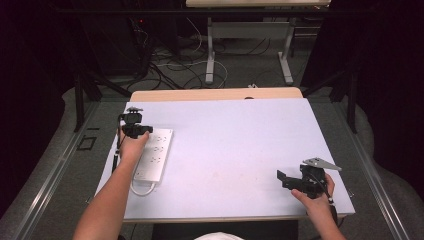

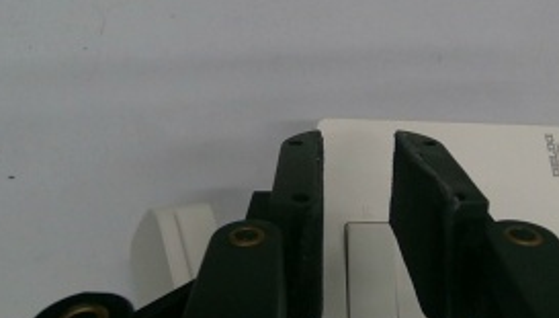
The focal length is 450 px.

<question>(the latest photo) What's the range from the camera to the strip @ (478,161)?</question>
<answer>13.4 centimetres</answer>
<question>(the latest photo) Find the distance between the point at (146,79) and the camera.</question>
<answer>17.2 centimetres</answer>
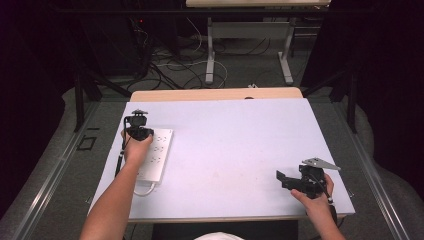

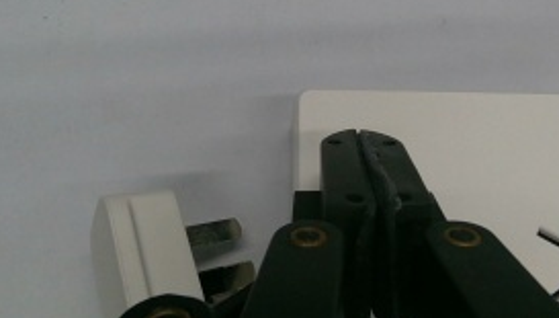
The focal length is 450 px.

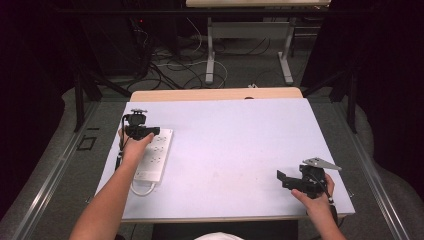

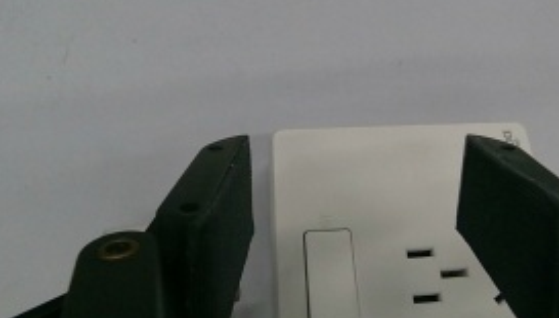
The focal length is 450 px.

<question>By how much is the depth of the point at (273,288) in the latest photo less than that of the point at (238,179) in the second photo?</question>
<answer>2.8 centimetres</answer>
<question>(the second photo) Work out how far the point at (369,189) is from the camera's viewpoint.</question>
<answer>13.1 centimetres</answer>
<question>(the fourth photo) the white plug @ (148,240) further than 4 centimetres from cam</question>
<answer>yes</answer>
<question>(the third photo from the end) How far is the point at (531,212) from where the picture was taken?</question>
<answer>10.8 centimetres</answer>
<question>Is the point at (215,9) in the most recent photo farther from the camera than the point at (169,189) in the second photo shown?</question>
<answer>yes</answer>
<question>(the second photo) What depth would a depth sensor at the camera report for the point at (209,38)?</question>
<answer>17.8 centimetres</answer>
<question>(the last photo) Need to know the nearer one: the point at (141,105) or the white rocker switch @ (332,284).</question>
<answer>the white rocker switch @ (332,284)</answer>
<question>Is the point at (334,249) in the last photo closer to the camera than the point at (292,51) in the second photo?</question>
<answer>yes</answer>
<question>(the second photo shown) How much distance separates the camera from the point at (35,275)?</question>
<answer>14.8 centimetres</answer>
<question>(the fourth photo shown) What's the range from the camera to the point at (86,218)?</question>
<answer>13.7 centimetres</answer>
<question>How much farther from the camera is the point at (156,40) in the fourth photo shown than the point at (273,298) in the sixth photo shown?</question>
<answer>2.3 centimetres</answer>
